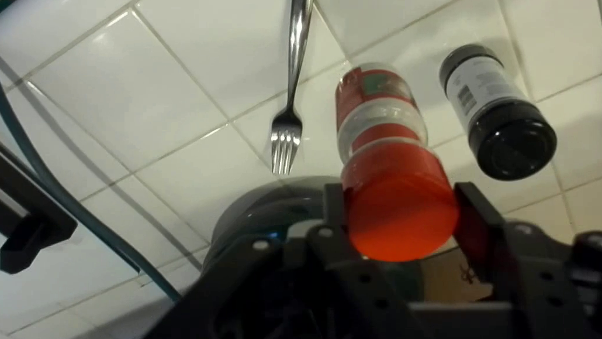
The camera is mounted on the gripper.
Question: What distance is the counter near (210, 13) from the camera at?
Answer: 30.0 cm

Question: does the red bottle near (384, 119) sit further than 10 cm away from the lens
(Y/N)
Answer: Y

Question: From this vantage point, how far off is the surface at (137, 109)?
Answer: 35.3 cm

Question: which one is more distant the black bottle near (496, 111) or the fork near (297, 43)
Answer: the fork

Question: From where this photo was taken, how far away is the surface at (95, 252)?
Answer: 45.9 cm

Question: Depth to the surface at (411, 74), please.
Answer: 32.2 cm

